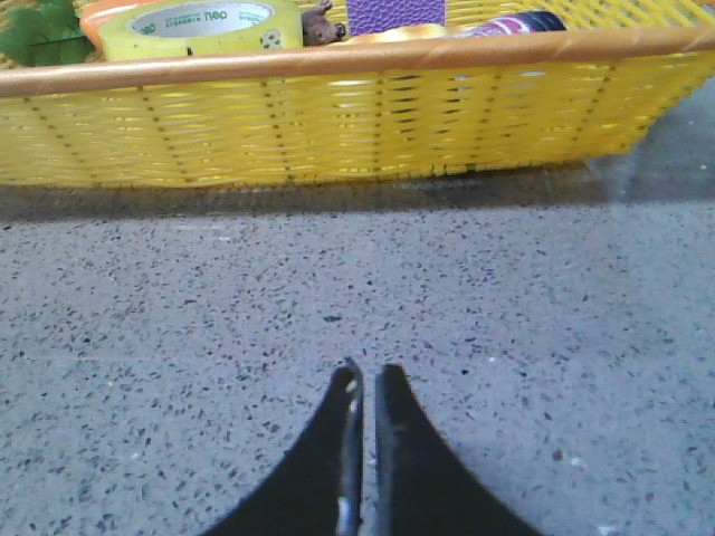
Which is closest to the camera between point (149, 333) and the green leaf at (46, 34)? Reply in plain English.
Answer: From the camera's viewpoint, the closer of point (149, 333) and the green leaf at (46, 34) is point (149, 333).
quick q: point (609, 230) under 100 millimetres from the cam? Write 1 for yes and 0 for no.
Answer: 0
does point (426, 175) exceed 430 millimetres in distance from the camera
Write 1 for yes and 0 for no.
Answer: 0
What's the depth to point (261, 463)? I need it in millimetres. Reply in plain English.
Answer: From where the picture was taken, point (261, 463) is about 151 millimetres away.
